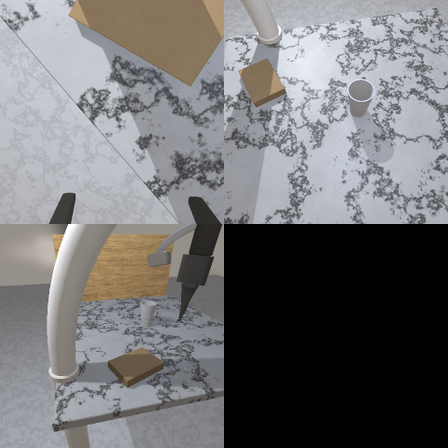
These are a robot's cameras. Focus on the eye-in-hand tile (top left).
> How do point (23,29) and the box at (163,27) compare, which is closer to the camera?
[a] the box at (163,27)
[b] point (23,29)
a
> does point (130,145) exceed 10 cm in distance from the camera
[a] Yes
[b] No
a
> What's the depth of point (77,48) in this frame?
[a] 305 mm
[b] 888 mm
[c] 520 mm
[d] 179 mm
a
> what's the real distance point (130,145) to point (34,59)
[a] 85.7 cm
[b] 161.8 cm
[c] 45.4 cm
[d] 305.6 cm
a
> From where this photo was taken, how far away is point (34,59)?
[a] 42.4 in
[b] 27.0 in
a
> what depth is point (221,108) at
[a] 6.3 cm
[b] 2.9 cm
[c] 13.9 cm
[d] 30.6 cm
d
